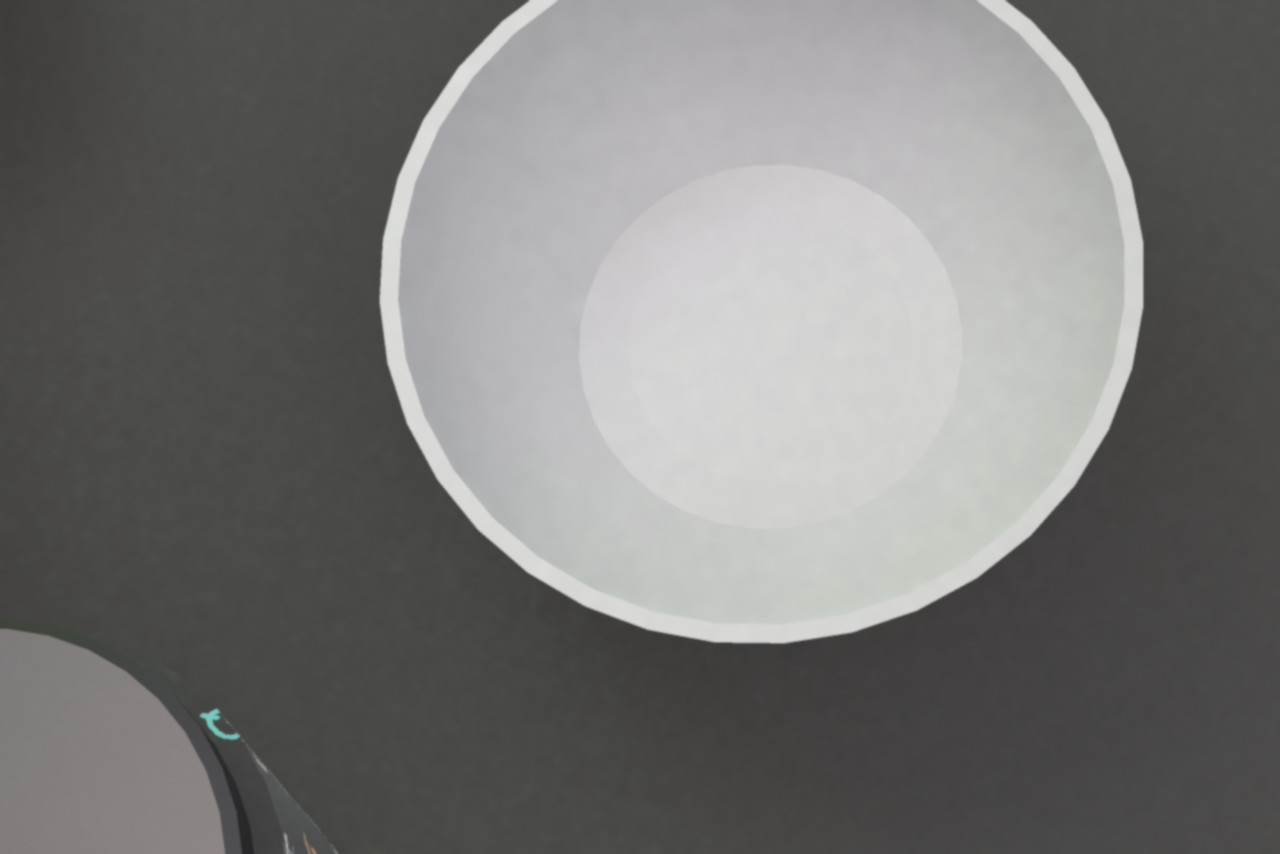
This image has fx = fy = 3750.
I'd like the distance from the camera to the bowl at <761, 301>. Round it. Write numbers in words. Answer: sixty-five centimetres
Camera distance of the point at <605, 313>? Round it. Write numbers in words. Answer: sixty-five centimetres
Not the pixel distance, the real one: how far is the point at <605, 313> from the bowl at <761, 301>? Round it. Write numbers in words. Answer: three centimetres
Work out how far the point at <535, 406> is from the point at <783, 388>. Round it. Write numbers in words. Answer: four centimetres
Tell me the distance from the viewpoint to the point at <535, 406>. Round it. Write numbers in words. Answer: sixty-four centimetres
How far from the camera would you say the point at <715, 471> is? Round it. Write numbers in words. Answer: sixty-four centimetres
